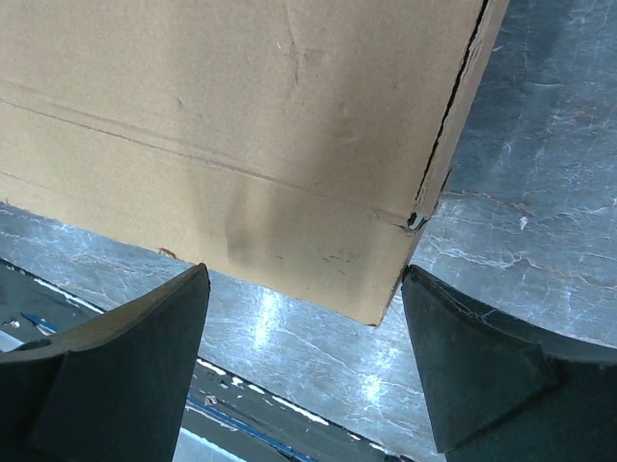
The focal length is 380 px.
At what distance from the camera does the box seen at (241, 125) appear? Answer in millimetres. The box seen at (241, 125) sits about 120 mm away.
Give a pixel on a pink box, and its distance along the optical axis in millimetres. This image doesn't seem to have a pink box in it.
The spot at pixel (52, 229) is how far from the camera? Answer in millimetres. Somewhere near 297 mm.
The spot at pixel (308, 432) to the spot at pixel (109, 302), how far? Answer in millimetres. approx 199 mm
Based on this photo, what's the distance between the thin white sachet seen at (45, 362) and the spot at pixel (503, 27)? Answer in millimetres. This image doesn't seem to have a thin white sachet in it.
